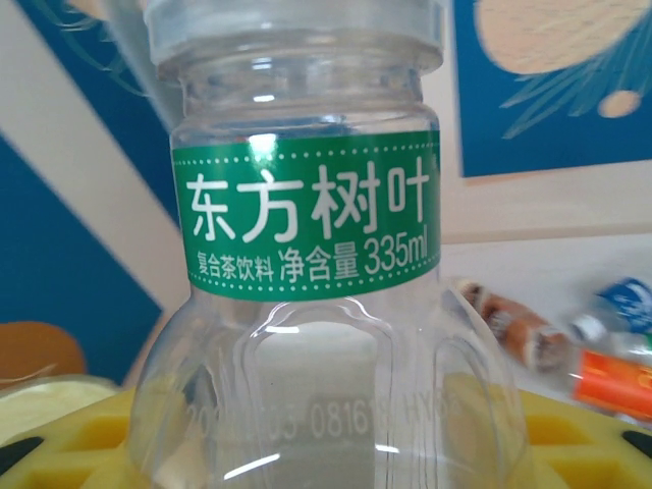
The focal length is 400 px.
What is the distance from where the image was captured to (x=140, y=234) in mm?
533

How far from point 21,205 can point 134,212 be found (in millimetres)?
145

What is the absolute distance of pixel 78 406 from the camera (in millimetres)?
311

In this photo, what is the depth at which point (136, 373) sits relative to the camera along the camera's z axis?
512 millimetres

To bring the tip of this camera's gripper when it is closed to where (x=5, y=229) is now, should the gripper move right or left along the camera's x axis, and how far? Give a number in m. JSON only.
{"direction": "left", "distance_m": 0.305}

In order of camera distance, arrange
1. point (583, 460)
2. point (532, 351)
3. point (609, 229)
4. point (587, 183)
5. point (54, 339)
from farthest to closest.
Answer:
point (609, 229) > point (587, 183) > point (532, 351) > point (54, 339) > point (583, 460)

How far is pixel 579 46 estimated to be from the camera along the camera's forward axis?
0.45m

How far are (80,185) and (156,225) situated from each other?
123 millimetres

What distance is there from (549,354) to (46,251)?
0.56 metres

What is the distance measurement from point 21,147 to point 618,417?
66.9 centimetres

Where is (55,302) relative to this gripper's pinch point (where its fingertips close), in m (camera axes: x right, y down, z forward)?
(-0.287, 0.026, 0.324)

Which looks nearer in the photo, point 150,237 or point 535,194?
point 150,237

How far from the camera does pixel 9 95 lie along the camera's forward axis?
385 millimetres

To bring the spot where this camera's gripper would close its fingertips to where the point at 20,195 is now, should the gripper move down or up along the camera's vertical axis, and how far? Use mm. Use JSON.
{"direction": "up", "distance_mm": 83}

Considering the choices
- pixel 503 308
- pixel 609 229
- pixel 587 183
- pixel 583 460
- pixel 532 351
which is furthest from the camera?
pixel 609 229

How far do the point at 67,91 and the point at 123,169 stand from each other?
0.11 meters

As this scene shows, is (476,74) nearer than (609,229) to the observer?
Yes

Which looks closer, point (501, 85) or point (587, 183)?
point (501, 85)

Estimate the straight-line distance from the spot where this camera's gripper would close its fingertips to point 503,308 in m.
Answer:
0.48

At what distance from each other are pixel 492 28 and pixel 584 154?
22.1cm

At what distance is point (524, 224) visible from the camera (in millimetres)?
642

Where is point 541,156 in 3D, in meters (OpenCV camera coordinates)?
(0.300, -0.122, 0.555)

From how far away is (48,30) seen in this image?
425 millimetres

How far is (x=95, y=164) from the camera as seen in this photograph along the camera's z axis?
0.47 m

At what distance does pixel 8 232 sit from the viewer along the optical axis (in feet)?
1.24

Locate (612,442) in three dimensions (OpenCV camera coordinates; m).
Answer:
(0.044, 0.030, 0.060)

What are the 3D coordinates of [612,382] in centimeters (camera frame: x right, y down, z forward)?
(29.5, 14.3, 40.9)
